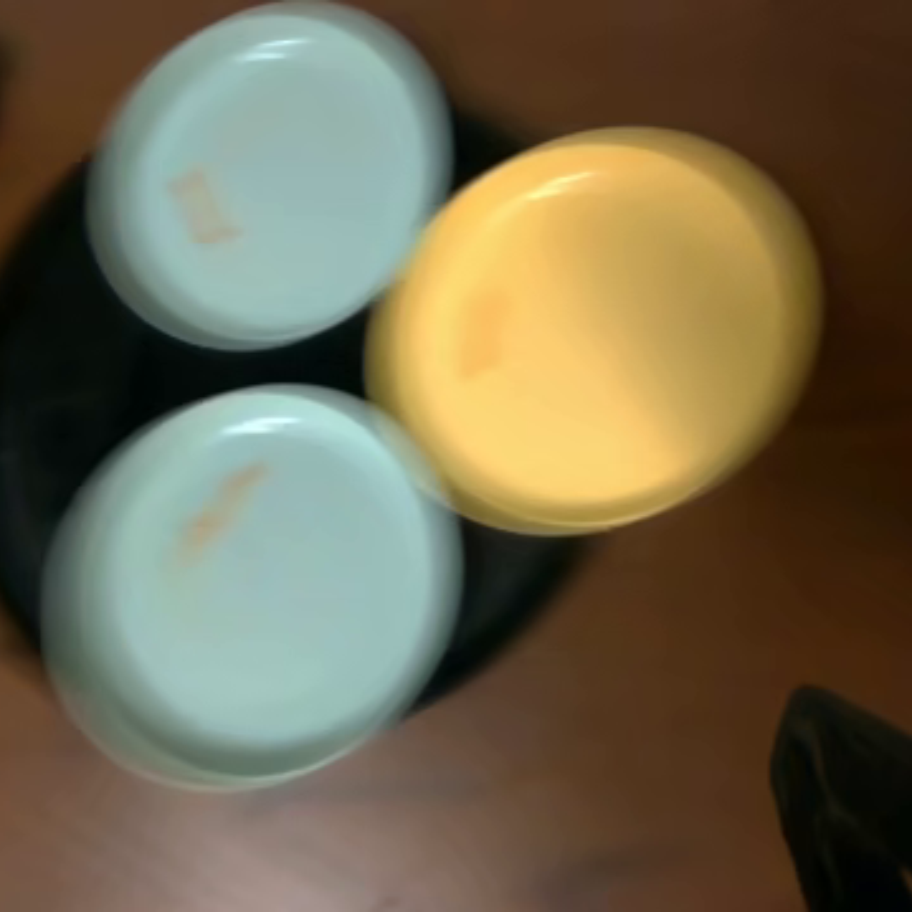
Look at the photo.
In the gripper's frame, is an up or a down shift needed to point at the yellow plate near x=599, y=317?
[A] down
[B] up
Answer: A
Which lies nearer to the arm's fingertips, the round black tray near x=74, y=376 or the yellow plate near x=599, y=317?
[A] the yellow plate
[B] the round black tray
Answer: A
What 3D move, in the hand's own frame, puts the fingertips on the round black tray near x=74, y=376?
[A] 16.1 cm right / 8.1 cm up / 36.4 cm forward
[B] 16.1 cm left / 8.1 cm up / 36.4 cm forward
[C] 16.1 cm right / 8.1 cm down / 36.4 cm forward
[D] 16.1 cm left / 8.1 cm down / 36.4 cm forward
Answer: D
